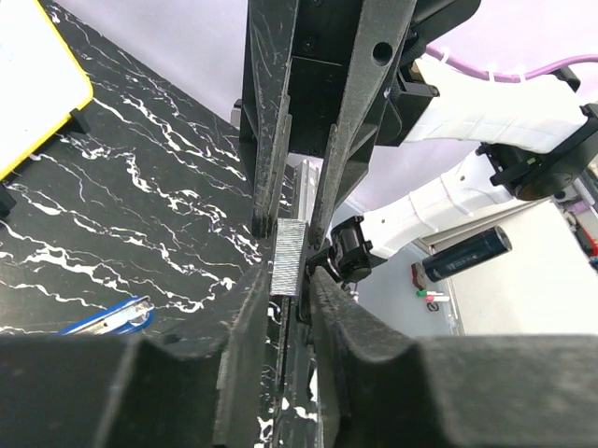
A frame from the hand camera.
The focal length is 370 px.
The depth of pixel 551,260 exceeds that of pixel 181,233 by 90.2 centimeters.
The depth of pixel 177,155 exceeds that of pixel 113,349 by 53.9 centimeters.
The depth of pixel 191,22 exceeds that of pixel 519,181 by 19.3 centimeters.
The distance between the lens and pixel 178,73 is 68.6 centimeters.
